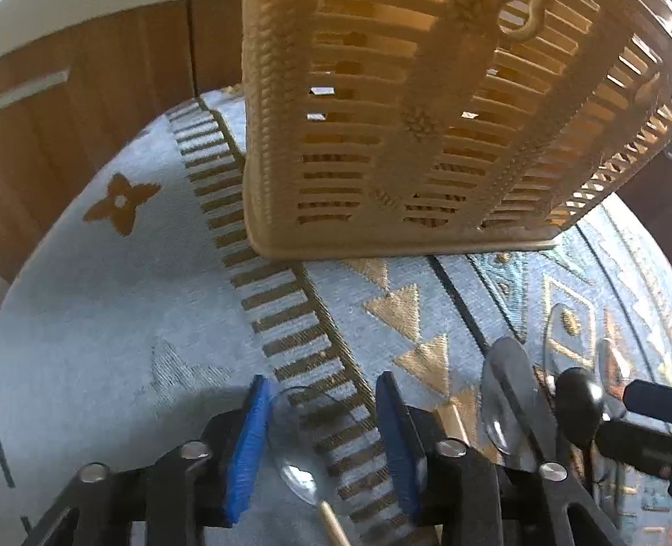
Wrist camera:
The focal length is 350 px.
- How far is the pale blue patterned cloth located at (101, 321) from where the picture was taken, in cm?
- 10.3 centimetres, roughly.
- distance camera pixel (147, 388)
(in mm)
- The camera is 96 millimetres from pixel (147, 388).
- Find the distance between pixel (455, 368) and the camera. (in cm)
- The depth is 11.4 centimetres.
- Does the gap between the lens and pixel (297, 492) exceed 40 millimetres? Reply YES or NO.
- YES
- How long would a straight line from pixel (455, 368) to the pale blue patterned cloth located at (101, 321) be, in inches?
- About 5.0 inches apart.
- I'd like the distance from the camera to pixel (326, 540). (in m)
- Pixel (326, 540) sits about 0.084 metres away.
